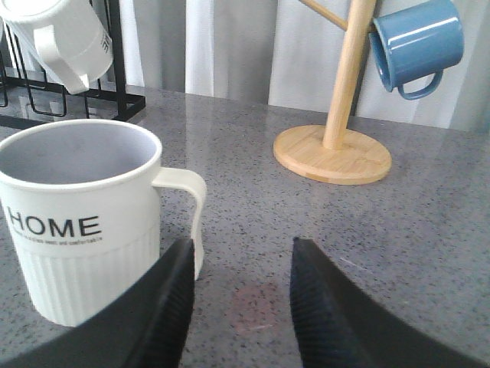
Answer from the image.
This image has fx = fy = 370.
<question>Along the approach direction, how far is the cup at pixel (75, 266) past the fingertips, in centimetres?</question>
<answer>6.7</answer>
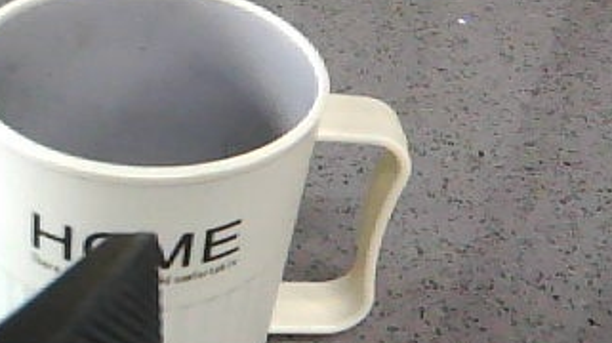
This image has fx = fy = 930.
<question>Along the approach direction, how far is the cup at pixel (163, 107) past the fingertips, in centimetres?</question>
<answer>15.4</answer>
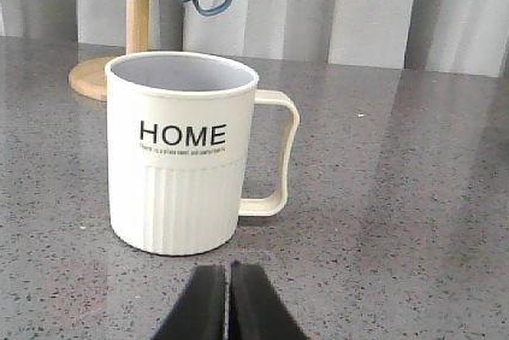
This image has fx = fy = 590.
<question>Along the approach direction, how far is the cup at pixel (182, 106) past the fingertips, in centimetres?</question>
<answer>18.0</answer>
